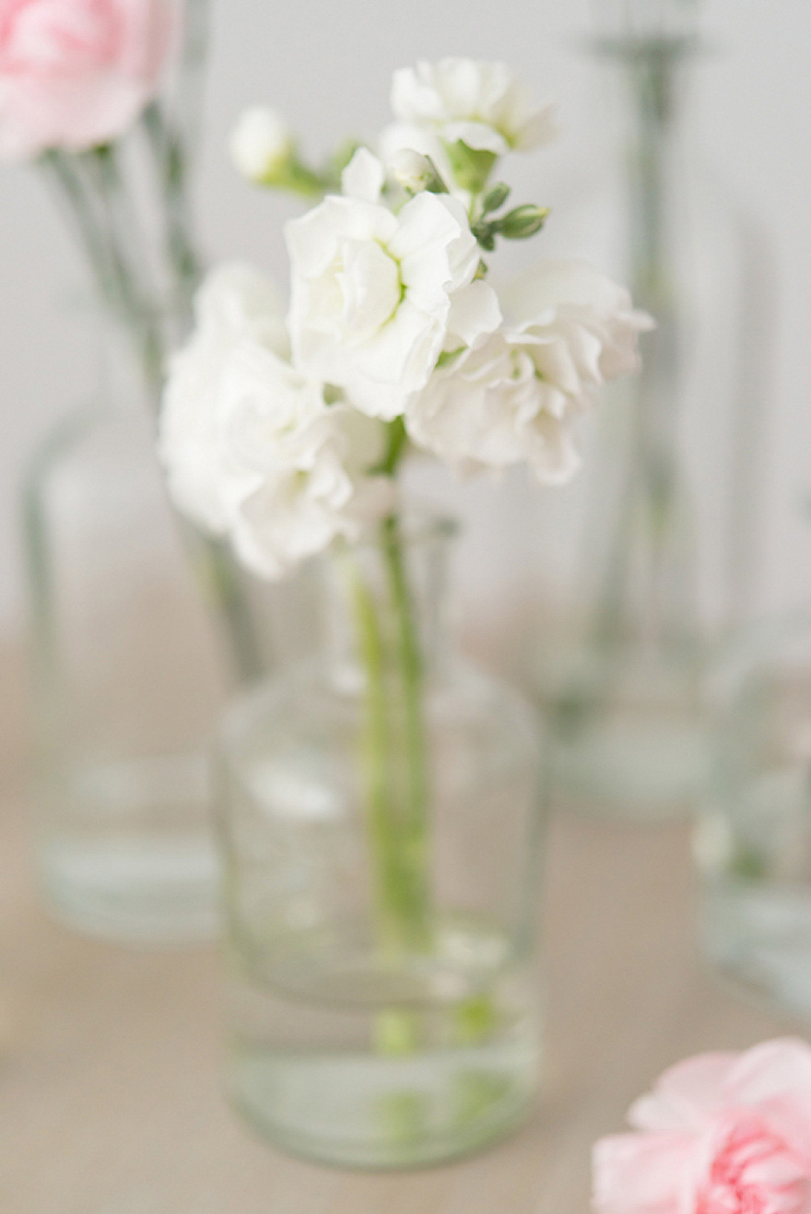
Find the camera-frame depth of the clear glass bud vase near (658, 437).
62.8 centimeters.

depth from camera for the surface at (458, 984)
47.6 centimeters.

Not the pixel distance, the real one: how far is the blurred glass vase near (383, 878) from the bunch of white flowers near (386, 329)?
12.7 centimeters.

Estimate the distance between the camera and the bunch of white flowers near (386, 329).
38.3 centimeters.

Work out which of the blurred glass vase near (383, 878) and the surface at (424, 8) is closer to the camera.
The blurred glass vase near (383, 878).

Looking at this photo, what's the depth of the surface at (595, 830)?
62.2 centimeters.

